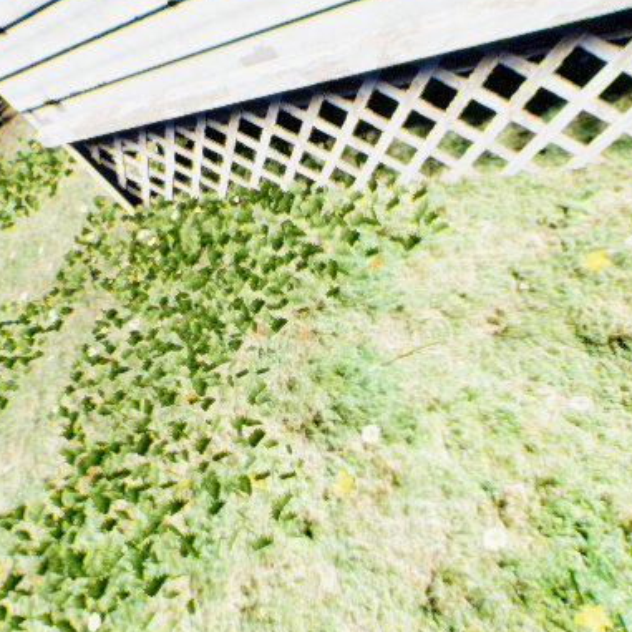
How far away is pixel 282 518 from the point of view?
86.5 inches

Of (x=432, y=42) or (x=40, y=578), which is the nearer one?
(x=432, y=42)

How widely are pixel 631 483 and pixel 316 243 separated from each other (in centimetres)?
211

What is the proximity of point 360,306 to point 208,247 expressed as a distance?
128 cm

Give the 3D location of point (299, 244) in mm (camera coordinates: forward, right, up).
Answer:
(3394, -116, 424)

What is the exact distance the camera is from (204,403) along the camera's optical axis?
112 inches

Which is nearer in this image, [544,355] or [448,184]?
[544,355]

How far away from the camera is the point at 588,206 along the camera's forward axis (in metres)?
2.62

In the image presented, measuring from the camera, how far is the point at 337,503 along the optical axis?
2224 mm

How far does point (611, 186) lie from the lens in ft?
8.59

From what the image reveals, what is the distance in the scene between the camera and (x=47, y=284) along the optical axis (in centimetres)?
479

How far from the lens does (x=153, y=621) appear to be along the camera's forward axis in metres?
2.16

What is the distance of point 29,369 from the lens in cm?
395

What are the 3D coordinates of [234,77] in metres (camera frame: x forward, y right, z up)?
(2.90, -0.44, 1.22)

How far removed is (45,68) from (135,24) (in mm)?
970

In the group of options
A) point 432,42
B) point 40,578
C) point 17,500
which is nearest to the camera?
point 432,42

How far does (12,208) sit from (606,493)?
6.64 metres

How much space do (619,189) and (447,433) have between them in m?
1.39

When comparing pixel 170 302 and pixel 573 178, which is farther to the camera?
pixel 170 302

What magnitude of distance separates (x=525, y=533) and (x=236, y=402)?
150 centimetres

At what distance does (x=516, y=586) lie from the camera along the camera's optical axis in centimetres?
178

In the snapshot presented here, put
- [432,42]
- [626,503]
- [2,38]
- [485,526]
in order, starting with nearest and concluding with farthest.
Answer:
1. [626,503]
2. [485,526]
3. [432,42]
4. [2,38]

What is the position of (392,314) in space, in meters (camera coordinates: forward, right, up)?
(2.74, 0.38, -0.01)
